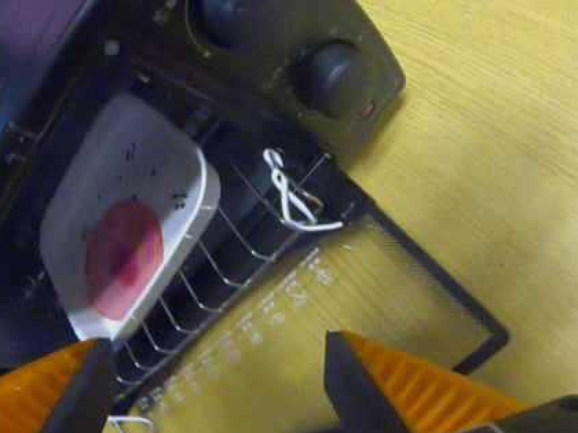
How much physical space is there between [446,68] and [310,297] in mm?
175

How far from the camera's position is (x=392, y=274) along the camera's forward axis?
0.240 m

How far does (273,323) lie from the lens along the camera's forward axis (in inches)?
10.68

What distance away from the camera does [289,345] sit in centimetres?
26.1

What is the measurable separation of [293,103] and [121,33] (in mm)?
84

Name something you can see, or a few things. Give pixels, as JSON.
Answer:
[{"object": "wire rack", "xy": [222, 267]}, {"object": "white plate", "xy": [132, 178]}, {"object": "toaster oven", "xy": [98, 102]}, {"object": "glass door", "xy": [291, 363]}]

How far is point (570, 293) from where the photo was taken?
18.6cm

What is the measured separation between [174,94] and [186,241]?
0.286 feet

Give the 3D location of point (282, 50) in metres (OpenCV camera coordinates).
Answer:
(-0.001, -0.072, 0.160)

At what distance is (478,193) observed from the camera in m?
0.224

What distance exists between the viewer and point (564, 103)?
0.203 meters

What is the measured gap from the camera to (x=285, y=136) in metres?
0.200

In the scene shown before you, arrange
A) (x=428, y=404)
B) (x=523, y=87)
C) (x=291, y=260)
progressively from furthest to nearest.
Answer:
(x=291, y=260) → (x=523, y=87) → (x=428, y=404)

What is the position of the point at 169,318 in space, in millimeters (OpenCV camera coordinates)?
(-64, 67, 241)

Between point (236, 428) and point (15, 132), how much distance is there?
0.244 meters

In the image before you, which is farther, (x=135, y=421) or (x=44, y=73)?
(x=135, y=421)

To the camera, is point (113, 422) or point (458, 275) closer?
point (458, 275)

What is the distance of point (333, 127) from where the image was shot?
0.210 m
